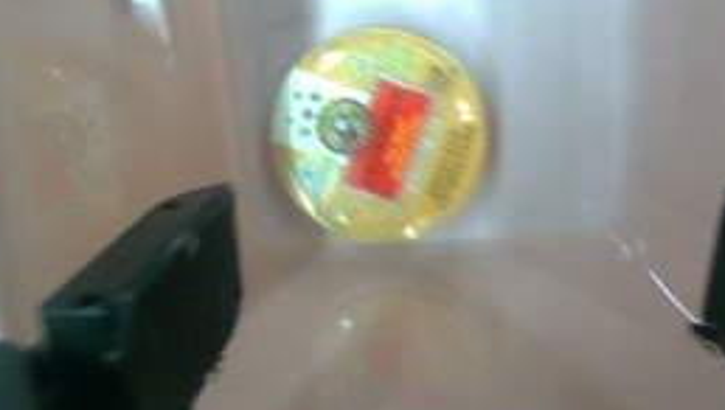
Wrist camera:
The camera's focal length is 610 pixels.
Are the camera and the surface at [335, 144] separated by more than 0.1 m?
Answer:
Yes
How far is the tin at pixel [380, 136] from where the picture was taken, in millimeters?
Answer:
205 mm
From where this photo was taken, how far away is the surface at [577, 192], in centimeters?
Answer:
22.1 cm
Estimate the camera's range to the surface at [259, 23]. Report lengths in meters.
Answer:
0.219 m
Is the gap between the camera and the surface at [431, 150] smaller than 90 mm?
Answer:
No
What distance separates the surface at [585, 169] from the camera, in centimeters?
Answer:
21.9 cm
